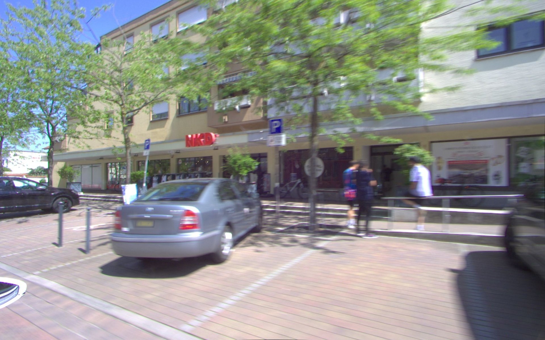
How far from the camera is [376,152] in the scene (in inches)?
590

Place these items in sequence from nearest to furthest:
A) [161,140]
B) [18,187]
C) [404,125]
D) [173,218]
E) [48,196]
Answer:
[173,218] < [404,125] < [18,187] < [48,196] < [161,140]

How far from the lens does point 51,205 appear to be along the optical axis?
11935 millimetres

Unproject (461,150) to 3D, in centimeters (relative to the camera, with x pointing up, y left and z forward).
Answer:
(88, -702, 1039)

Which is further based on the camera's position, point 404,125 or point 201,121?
point 201,121

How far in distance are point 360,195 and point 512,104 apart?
18.4 ft

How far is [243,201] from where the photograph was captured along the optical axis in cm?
615

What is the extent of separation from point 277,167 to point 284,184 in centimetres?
124

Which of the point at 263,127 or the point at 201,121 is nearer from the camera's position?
the point at 263,127

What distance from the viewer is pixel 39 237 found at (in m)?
7.27

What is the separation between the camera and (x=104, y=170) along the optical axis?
23.6 meters

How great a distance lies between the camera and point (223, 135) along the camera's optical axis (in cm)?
1374

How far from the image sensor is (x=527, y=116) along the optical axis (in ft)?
25.5

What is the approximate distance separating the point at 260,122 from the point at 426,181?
33.6 ft

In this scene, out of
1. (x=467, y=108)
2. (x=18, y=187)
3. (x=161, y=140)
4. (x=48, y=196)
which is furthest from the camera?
(x=161, y=140)

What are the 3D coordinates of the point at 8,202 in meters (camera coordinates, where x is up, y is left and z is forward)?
(-1.02, 10.22, 10.75)

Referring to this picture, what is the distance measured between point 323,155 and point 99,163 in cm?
1921

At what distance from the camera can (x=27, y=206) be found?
35.9 feet

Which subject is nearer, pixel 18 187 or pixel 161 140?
pixel 18 187

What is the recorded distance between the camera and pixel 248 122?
15234mm

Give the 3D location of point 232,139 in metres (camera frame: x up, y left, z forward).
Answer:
(1.65, 1.96, 13.45)

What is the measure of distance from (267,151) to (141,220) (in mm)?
11069

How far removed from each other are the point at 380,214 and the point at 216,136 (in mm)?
8587
